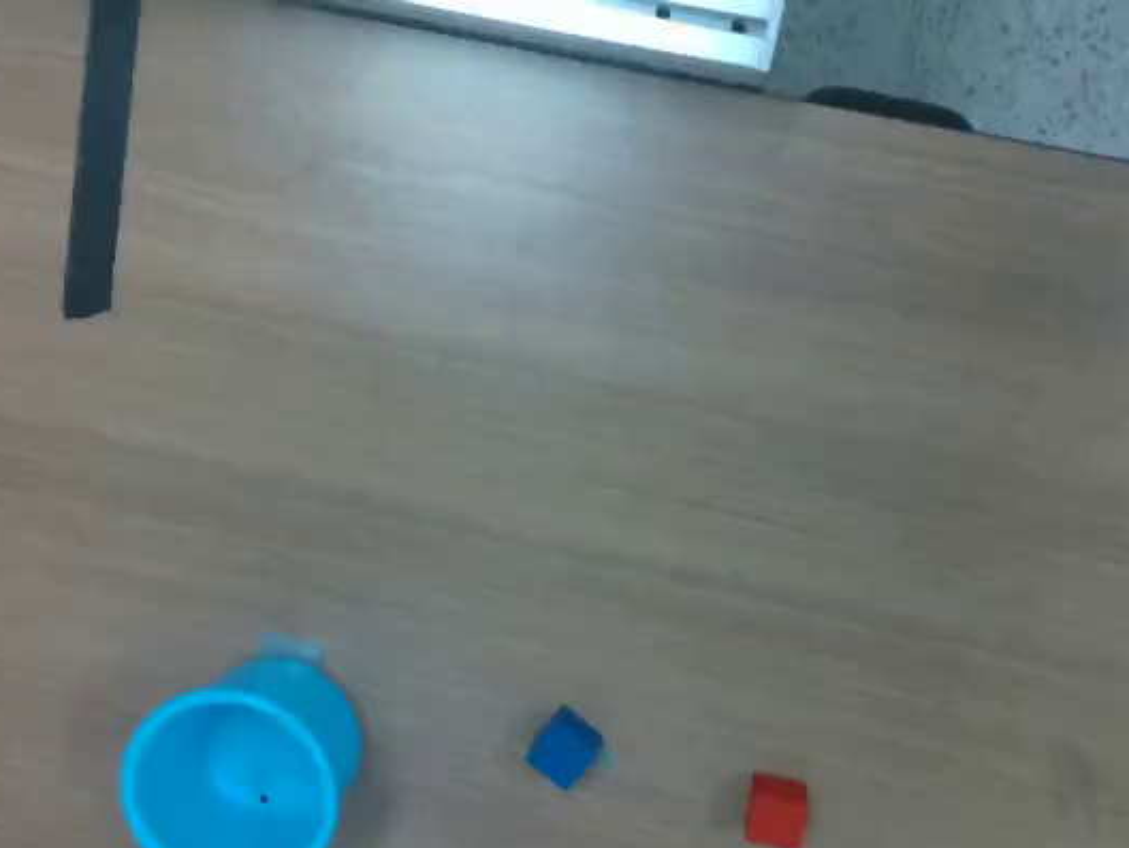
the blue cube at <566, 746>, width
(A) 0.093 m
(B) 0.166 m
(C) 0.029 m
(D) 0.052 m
(C) 0.029 m
